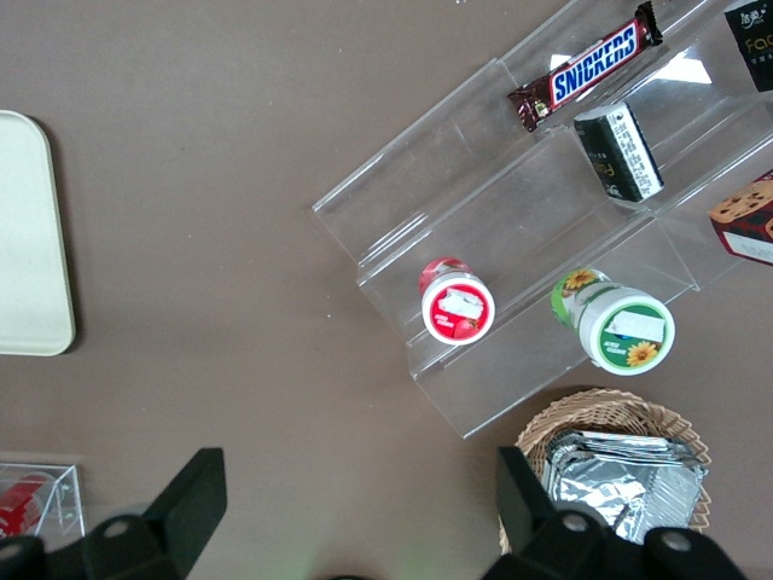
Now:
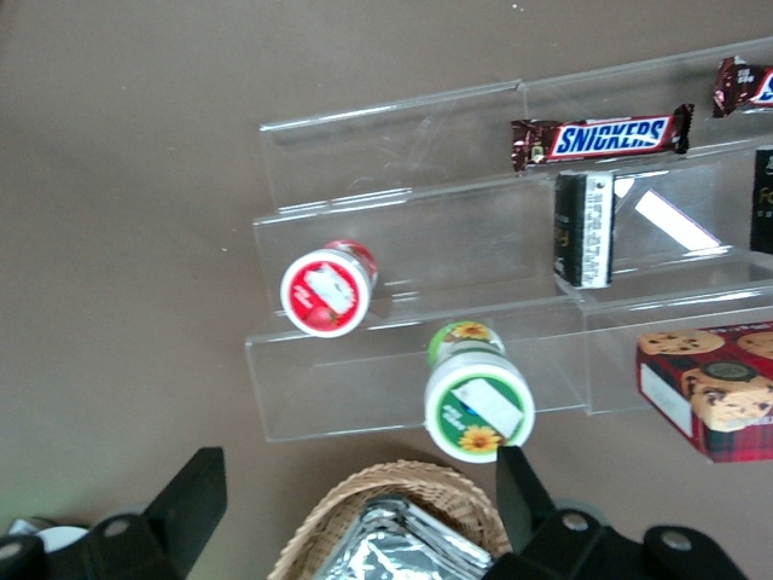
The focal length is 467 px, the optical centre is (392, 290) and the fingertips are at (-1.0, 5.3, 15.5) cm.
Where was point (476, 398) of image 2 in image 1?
[624, 326]
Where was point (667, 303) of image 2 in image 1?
[717, 175]
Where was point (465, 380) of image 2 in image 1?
[610, 318]
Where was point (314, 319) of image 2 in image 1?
[460, 332]
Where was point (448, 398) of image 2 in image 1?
[604, 336]
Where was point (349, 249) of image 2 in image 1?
[447, 266]
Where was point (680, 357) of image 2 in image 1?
[754, 213]
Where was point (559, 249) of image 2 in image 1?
[608, 179]
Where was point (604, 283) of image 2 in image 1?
[659, 187]
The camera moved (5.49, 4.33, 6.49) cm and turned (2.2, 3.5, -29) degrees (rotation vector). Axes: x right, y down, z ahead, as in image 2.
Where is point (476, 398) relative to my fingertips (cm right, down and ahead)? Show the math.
In image 1: (624, 326)
Lens distortion: small
Corrected for the turn = (624, 326) rotated by (-2.2, -3.5, 29) degrees = (543, 442)
Shift in x = 543 − 476 = 67 px
Pixels from centre = 543 − 392 = 151 px
Depth = (focal length × move right − pixels from centre × move ahead) / shift = (467 × 5.49 − 151 × 6.49) / 67 = (2563.83 − 979.99) / 67 = 1583.84 / 67 = 23.6 cm
Right of the camera = (x − centre x) × depth / focal length = (476 − 392) × 23.6 / 467 = 4.2 cm
Down from the camera = (y − centre y) × depth / focal length = (398 − 290) × 23.6 / 467 = 5.5 cm
From the fingertips = (right, down, depth) − fingertips = (4.2, 5.5, 23.6) − (-1.0, 5.3, 15.5) = (5.2, 0.2, 8.1) cm
Between the fingers? no
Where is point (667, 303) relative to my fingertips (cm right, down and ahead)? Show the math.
In image 1: (717, 175)
Lens distortion: small
Corrected for the turn = (717, 175) rotated by (-2.2, -3.5, 29) degrees = (686, 355)
Shift in y = 355 − 303 = 52 px
Pixels from centre = 355 − 290 = 65 px
Depth = (focal length × move down − pixels from centre × move ahead) / shift = (467 × 4.33 − 65 × 6.49) / 52 = (2022.11 − 421.85) / 52 = 1600.26 / 52 = 30.8 cm
Right of the camera ≈ 18.3 cm
Down from the camera ≈ 0.9 cm
From the fingertips = (right, down, depth) − fingertips = (18.3, 0.9, 30.8) − (-1.0, 5.3, 15.5) = (19.3, -4.4, 15.3) cm
Between the fingers? no
